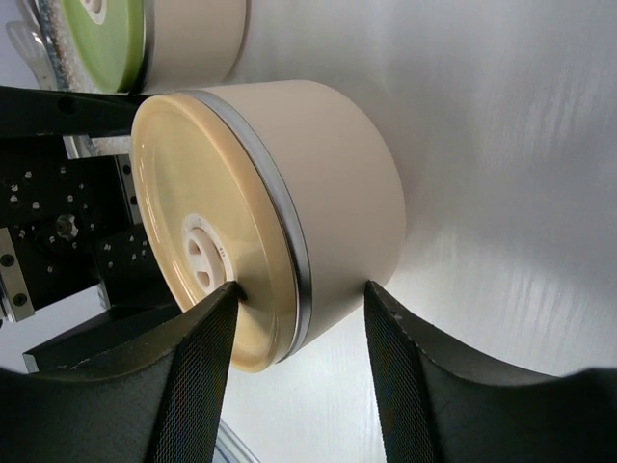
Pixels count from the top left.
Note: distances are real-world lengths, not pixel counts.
What distance is there between the spot at pixel (x=309, y=215) and the spot at pixel (x=198, y=238)? Round it.
Answer: 6 centimetres.
Determine whether the spot at pixel (x=309, y=215) is positioned farther from the camera than the spot at pixel (x=242, y=300). Answer yes or no.
Answer: No.
Which is nearer to the camera, would you say: the spot at pixel (x=258, y=312) or the spot at pixel (x=321, y=376)?
Answer: The spot at pixel (x=258, y=312).
Give the depth of the spot at pixel (x=604, y=145) relative to the camera. Round it.
Answer: 12 centimetres.
Tell me the distance from the camera to the spot at pixel (x=198, y=238). Round it.
Answer: 15 centimetres.
Please tell me the depth of the spot at pixel (x=238, y=261) as seen from the camera. Round it.
Answer: 13 centimetres.
